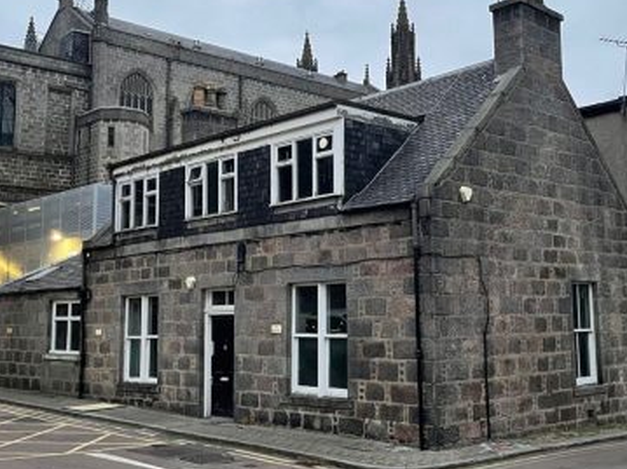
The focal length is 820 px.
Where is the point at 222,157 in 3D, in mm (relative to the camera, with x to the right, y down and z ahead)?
(-2017, -1725, 18673)

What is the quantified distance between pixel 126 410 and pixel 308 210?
719cm

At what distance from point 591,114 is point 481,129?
254 inches

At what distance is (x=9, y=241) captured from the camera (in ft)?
119

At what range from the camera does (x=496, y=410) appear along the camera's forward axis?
48.3ft

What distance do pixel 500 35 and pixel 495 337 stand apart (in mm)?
6573

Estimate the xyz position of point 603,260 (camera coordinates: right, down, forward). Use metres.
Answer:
(6.42, 0.59, 17.82)

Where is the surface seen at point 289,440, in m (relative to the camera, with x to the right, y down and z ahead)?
(-0.42, 3.66, 14.81)

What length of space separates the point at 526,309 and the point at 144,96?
150ft

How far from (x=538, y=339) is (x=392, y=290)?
3.50m

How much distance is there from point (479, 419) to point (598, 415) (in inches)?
157

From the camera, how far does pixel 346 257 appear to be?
50.4 ft

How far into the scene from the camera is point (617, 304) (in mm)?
17914

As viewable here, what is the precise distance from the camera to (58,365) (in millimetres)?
23601

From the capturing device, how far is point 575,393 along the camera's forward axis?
1641cm

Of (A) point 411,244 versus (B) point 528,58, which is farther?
(B) point 528,58

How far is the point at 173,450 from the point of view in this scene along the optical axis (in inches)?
576

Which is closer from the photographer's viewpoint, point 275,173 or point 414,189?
point 414,189

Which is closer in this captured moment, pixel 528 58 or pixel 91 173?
pixel 528 58

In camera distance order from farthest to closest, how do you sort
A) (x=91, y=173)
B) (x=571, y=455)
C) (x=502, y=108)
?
1. (x=91, y=173)
2. (x=502, y=108)
3. (x=571, y=455)

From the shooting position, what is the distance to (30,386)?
2487 cm

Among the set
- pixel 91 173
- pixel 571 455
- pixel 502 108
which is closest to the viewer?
pixel 571 455

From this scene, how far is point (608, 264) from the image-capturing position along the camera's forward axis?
17.9 metres
